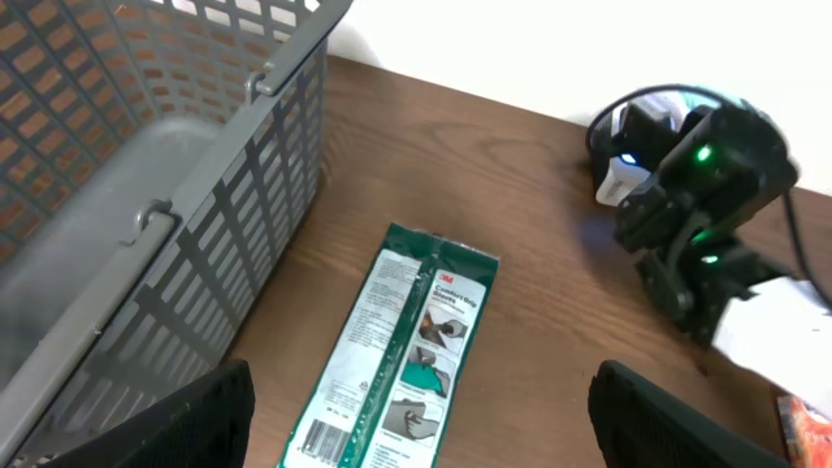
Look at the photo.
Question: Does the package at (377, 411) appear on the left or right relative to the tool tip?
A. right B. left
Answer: B

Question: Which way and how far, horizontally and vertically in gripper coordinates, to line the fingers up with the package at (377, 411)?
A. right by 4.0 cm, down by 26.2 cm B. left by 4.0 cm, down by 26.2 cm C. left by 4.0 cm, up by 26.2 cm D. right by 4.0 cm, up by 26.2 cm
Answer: B

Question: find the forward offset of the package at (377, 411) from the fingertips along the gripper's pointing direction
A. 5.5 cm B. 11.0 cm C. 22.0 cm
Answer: C

